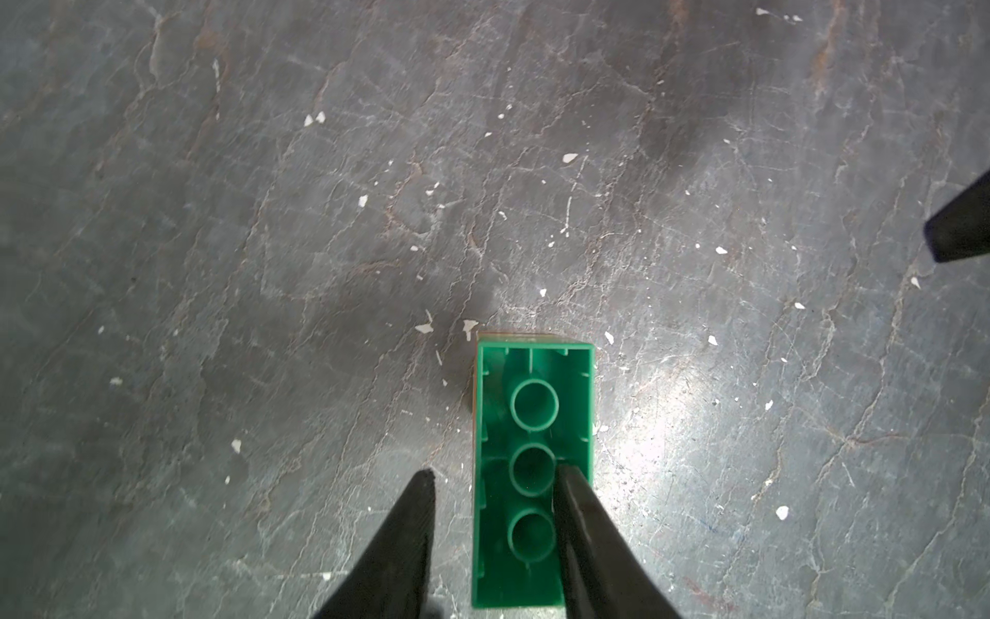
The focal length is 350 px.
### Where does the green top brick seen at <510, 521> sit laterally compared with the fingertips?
Right by 0.4 cm

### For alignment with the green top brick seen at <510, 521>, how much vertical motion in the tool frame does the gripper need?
Down by 0.4 cm

